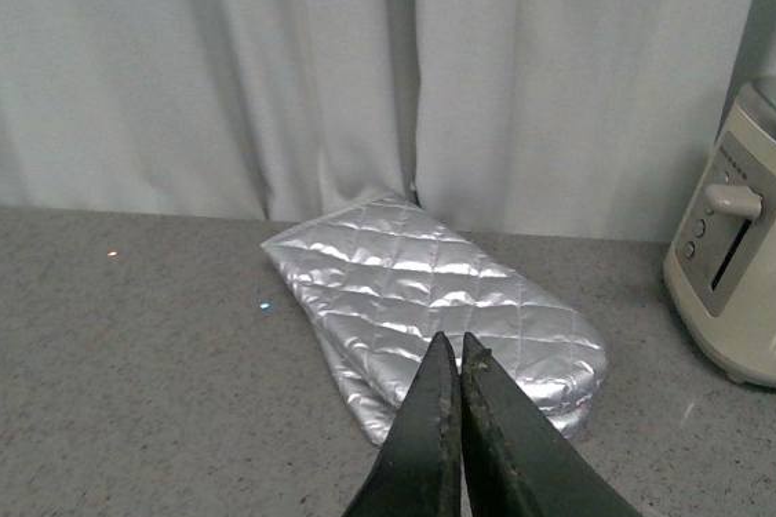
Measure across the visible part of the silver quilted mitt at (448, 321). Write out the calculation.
Actual size ≈ 16.1 cm
Edge pixels: (337, 381), (525, 280)
Size in the image = √((525 - 337)² + (381 - 280)²) = 213 px
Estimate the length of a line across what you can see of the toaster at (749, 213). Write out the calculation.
Actual size ≈ 20.7 cm
Edge pixels: (749, 83), (749, 381)
Size in the image = 381 - 83 = 298 px
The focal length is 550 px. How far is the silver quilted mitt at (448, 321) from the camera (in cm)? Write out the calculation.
Distance from the camera = focal length · actual size / size in the image = 550 · 16.1 / 213 = 41.6 cm
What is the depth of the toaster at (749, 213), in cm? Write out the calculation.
Distance from the camera = focal length · actual size / size in the image = 550 · 20.7 / 298 = 38.2 cm
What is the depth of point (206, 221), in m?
0.558
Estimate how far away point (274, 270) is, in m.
0.495
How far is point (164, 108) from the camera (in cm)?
49.2
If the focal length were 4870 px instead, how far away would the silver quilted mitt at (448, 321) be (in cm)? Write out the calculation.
Distance from the camera = focal length · actual size / size in the image = 4870 · 16.1 / 213 = 368.1 cm
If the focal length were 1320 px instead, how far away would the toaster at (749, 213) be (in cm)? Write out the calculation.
Distance from the camera = focal length · actual size / size in the image = 1320 · 20.7 / 298 = 91.7 cm
